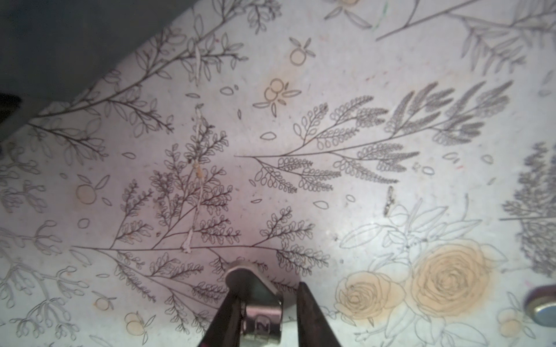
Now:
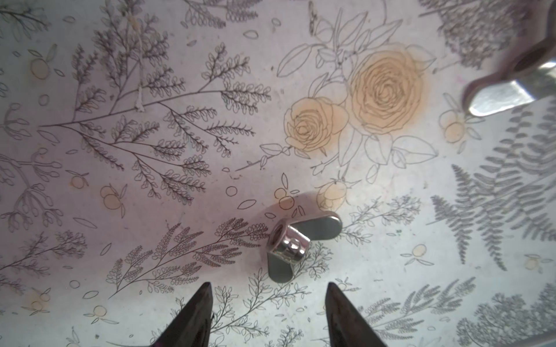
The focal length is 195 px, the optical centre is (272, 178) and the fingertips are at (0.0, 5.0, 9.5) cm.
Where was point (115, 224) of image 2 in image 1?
[132, 346]
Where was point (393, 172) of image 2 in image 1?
out of view
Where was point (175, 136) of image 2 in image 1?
[218, 281]
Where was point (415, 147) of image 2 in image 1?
[467, 334]
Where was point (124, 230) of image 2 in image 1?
out of view
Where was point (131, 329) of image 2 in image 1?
out of view
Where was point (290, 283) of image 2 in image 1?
out of view
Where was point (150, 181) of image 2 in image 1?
[181, 316]
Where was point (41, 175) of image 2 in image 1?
[64, 291]
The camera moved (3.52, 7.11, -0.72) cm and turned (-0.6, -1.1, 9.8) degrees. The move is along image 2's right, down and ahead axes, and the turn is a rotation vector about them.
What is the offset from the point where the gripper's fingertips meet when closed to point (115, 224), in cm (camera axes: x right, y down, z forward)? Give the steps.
In image 1: (132, 346)
Lens distortion: small
Without the rotation = (132, 346) rotated by (0.6, 1.1, -9.8) degrees = (168, 361)
Shift in y = 361 - 224 = 137 px
Pixels from centre = 361 - 178 = 183 px
Depth = (focal length * move down - pixels from centre * move ahead) / shift = (195 * 7.11 - 183 * (-0.72)) / 137 = (1386.45 - (-131.76)) / 137 = 1518.21 / 137 = 11.1 cm
Right of the camera: about -8.9 cm
Down from the camera: about 2.4 cm
From the fingertips = (right, down, depth) - fingertips = (-8.9, 2.4, 11.1) - (0.0, 5.0, 9.5) = (-8.9, -2.6, 1.6) cm
Between the fingers? no
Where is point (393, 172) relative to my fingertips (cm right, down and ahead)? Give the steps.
In image 1: out of view, so can't triangulate
Depth: about 10.8 cm
Right of the camera = (x - centre x) * depth / focal length = (393 - 272) * 10.8 / 195 = 6.7 cm
Down from the camera = (y - centre y) * depth / focal length = (172 - 178) * 10.8 / 195 = -0.3 cm
From the fingertips = (right, down, depth) - fingertips = (6.7, -0.3, 10.8) - (0.0, 5.0, 9.5) = (6.7, -5.3, 1.3) cm
Between the fingers? no
